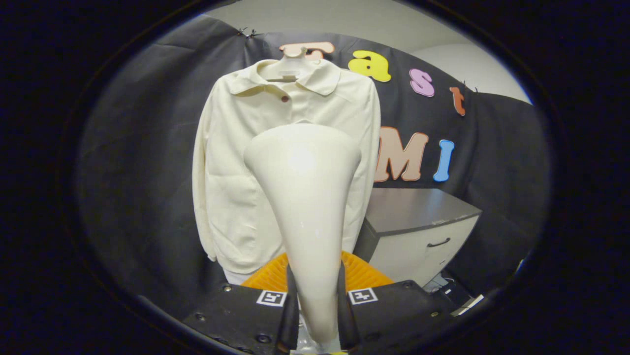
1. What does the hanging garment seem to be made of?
It seems to be made of soft, cream-colored fabric.
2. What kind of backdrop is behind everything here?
Dark black fabric hangs behind the scene, with colorful letters on it.
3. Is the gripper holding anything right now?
Yes, it is holding a smooth, white object that flares out at the top.
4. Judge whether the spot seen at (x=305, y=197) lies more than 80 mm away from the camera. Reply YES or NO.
YES
